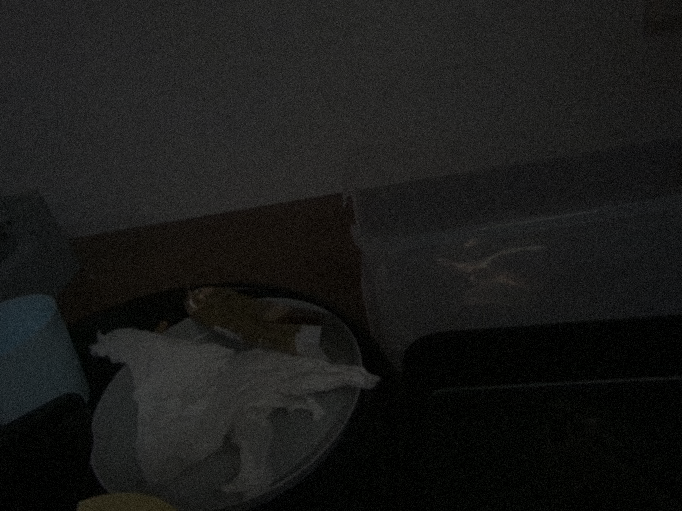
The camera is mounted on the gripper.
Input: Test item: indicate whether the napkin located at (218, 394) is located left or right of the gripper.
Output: left
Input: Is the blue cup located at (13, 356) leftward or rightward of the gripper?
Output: left
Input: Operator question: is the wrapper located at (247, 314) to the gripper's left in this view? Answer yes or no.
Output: yes
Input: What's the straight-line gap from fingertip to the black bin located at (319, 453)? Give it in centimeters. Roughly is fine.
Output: 20 cm
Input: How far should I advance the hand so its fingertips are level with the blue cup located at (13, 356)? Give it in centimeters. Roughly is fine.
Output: 17 cm
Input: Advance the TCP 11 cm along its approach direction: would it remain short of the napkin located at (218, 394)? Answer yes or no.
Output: yes
